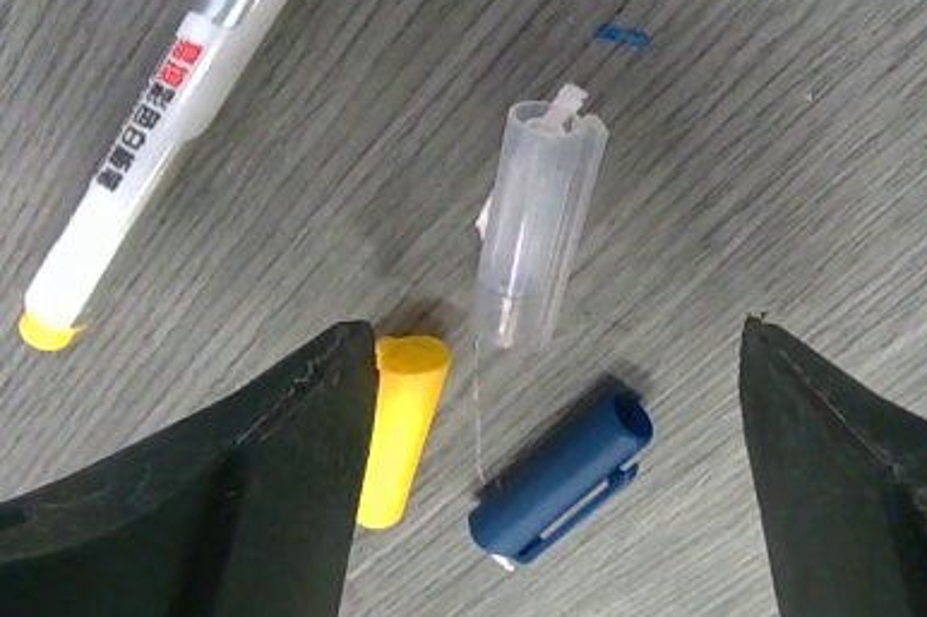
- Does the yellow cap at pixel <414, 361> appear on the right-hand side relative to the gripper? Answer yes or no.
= No.
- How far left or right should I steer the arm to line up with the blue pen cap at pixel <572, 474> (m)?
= right 0.004
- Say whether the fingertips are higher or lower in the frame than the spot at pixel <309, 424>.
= Higher.
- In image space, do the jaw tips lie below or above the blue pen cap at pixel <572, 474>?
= Above.
